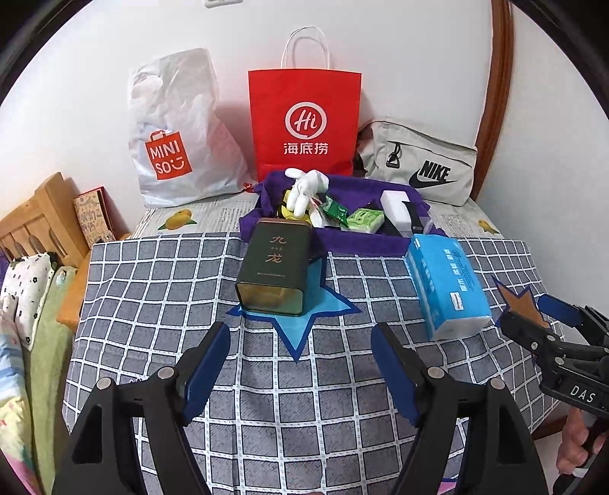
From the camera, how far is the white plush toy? I'd say 367 mm.
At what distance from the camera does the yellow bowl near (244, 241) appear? I'd need a view that shows the yellow bowl, and this one doesn't.
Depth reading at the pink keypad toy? This image doesn't seem to have a pink keypad toy in it.
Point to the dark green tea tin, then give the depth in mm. (276, 262), 275 mm
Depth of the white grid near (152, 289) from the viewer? Somewhere near 311 mm.
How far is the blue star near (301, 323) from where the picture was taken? 289 mm or so.
